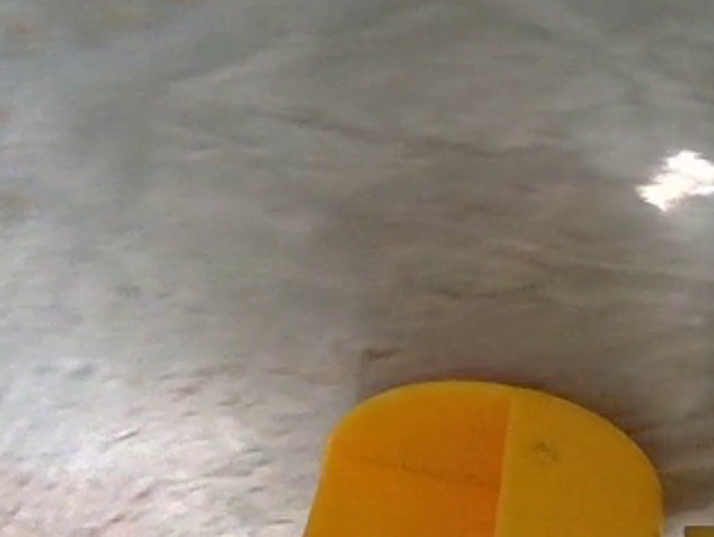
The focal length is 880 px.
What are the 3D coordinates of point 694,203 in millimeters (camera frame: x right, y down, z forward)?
(28, -5, 71)

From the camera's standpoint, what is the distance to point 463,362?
0.092 m

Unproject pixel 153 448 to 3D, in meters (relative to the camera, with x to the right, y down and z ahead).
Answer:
(-0.027, 0.024, 0.122)

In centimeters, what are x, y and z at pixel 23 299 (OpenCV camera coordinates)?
(-3.9, 0.4, 10.9)

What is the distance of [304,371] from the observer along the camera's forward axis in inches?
3.99

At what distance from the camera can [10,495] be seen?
144mm

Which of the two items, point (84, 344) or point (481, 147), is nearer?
point (481, 147)

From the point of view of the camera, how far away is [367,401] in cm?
9.7

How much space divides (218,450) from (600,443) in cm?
5.3

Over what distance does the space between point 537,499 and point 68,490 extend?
83 millimetres

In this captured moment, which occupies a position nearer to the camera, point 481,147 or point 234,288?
point 481,147

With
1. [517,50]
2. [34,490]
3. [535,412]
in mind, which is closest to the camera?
[517,50]

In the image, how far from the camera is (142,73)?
0.081m

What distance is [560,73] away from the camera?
2.66 inches

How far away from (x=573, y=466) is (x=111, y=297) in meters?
0.055

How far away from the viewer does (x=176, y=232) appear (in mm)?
93

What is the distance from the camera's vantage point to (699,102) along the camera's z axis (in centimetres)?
6.5

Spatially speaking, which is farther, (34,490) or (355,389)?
(34,490)

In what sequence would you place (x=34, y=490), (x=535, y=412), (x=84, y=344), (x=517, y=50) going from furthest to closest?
1. (x=34, y=490)
2. (x=84, y=344)
3. (x=535, y=412)
4. (x=517, y=50)

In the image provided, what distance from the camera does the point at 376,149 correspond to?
0.078 meters

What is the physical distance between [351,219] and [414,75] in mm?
17
